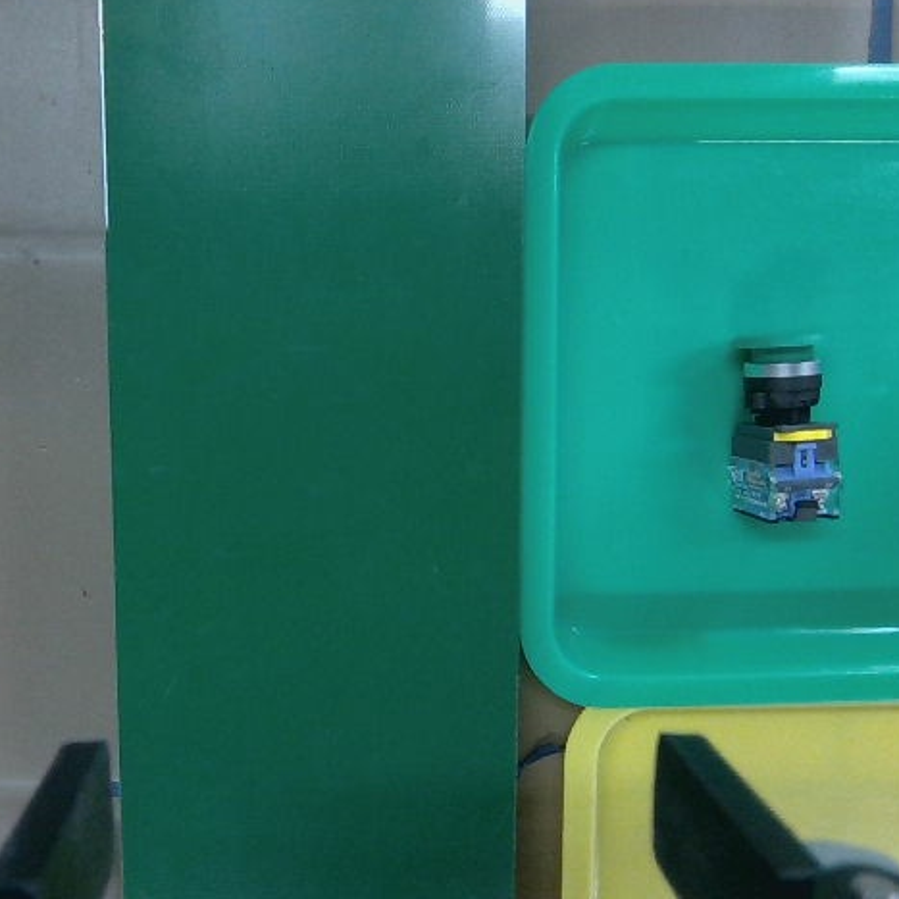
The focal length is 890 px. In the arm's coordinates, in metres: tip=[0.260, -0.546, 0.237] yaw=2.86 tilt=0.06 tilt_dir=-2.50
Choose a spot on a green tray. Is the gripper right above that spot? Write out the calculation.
Green tray: pixel (717, 206)
Where the gripper would land: (331, 575)
Offset right in the image ≈ 0.174 m
Offset up in the image ≈ 0.145 m
Image right, in the arm's axes = (cos(yaw), sin(yaw)) = (cos(2.86), sin(2.86)) = (-0.961, 0.278)
Image up, in the arm's axes = (-sin(yaw), cos(yaw)) = (-0.278, -0.961)
Move = offset right · image right + offset up · image up = 0.174 · (-0.961, 0.278) + 0.145 · (-0.278, -0.961) = (-0.208, -0.091) m
Target = tip + move = (0.260, -0.546) + (-0.208, -0.091) = (0.052, -0.637) m
Distance to move = √((-0.208)² + (-0.091)²) = 0.227 m
Lined up (within 0.02 m)? 0.227 ≥ 0.02, so no
